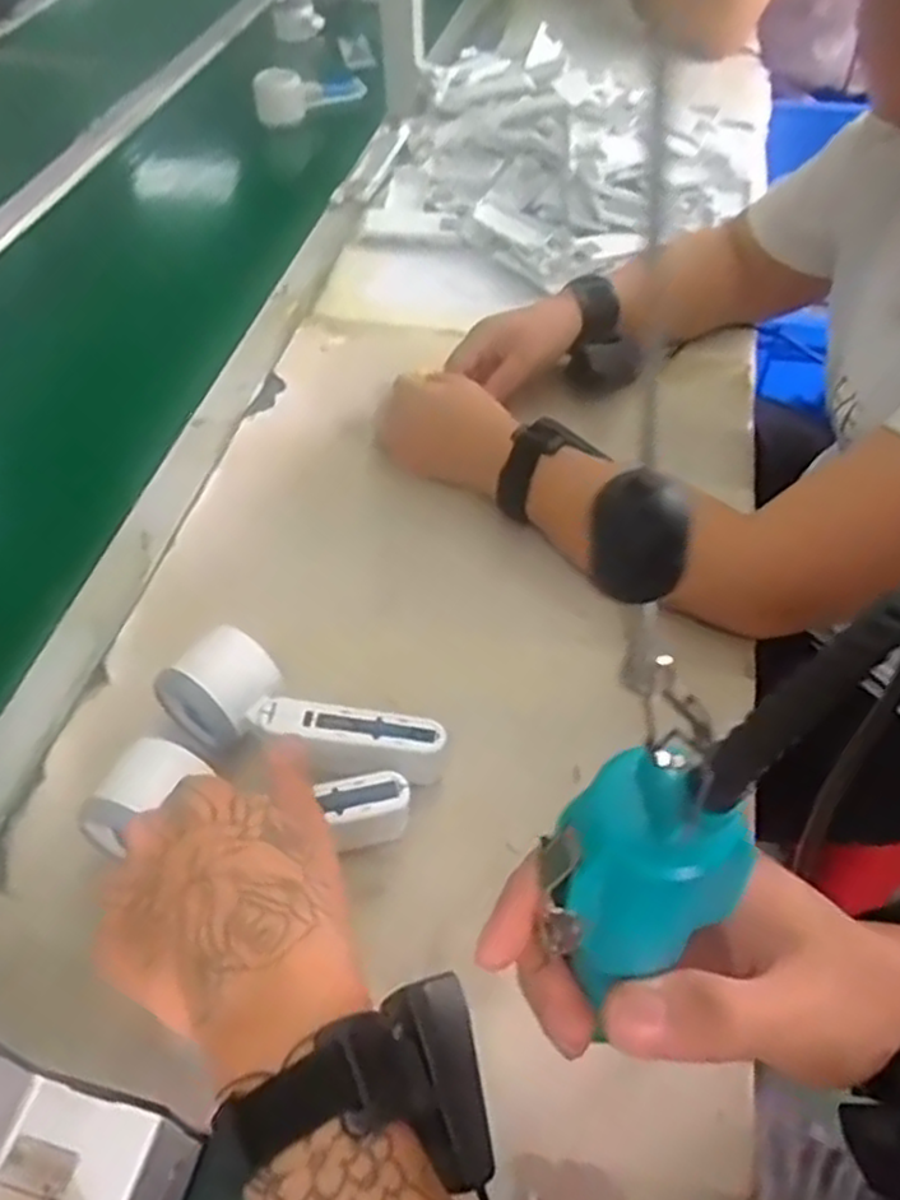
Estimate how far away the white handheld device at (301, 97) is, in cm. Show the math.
Endpoints: (252, 91), (367, 91)
Actual size ≈ 14.6 cm
Size in pixels = 367 - 252 = 115 px
Focal length ≈ 860 px
Depth = focal length × actual size / size in pixels = 860 × 14.6 / 115 = 109.2 cm
